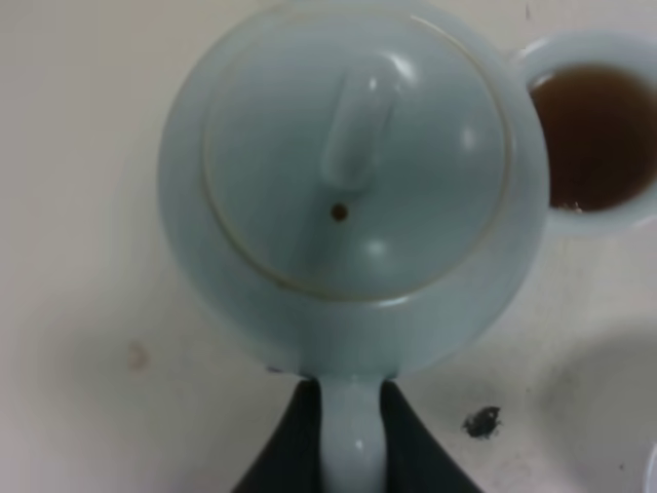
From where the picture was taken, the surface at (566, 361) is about 8 in away.
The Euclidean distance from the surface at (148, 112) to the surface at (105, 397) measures 5 in.
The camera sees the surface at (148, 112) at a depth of 10 in.
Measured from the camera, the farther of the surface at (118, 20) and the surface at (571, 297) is the surface at (118, 20).
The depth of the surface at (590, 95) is 7 in.
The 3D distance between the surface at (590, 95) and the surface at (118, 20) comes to 8 in.
